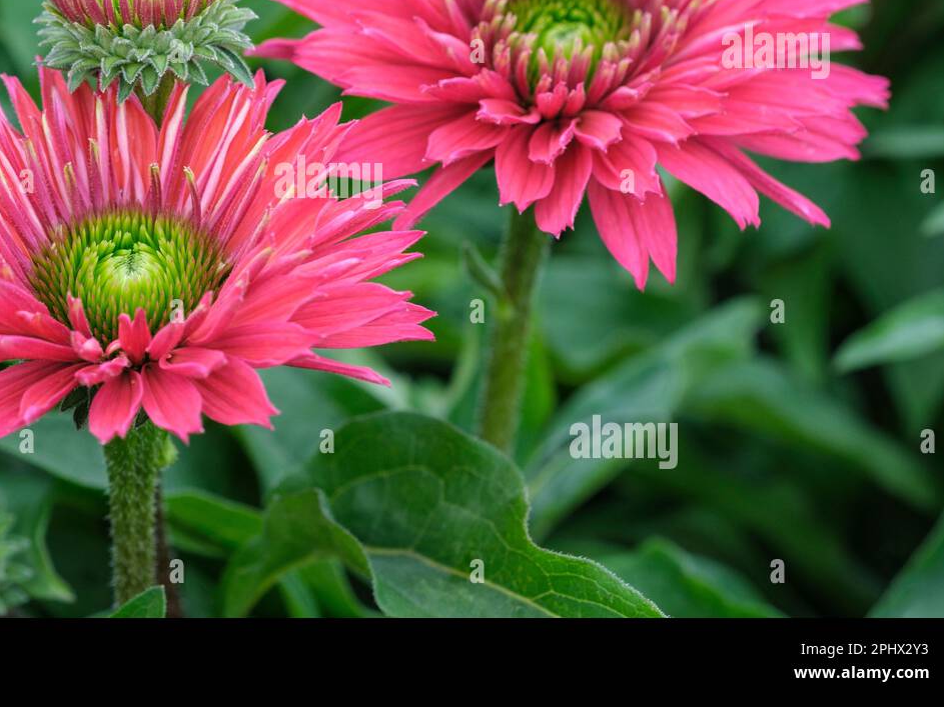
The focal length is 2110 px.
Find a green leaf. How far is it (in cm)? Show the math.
Location: (423, 529)
Edges: (275, 498), (658, 611)
Size in the image = √((658 - 275)² + (611 - 498)²) = 399 px
Actual size ≈ 6.0 cm
Distance from the camera = focal length · actual size / size in the image = 2110 · 6.0 / 399 = 31.7 cm
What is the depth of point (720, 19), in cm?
31.4
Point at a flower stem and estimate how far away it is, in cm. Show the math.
Location: (512, 329)
Edges: (497, 446), (528, 212)
Size in the image = √((528 - 497)² + (446 - 212)²) = 236 px
Actual size ≈ 3.8 cm
Distance from the camera = focal length · actual size / size in the image = 2110 · 3.8 / 236 = 34.0 cm
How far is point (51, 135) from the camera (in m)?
0.287
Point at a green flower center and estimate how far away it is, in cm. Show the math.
Location: (127, 268)
Edges: (30, 275), (225, 262)
Size in the image = √((225 - 30)² + (275 - 262)²) = 195 px
Actual size ≈ 2.6 cm
Distance from the camera = focal length · actual size / size in the image = 2110 · 2.6 / 195 = 28.1 cm
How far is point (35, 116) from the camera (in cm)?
28.7
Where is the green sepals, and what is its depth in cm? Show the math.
Location: (150, 48)
Edges: (43, 58), (249, 40)
Size in the image = √((249 - 43)² + (58 - 40)²) = 207 px
Actual size ≈ 2.7 cm
Distance from the camera = focal length · actual size / size in the image = 2110 · 2.7 / 207 = 27.5 cm
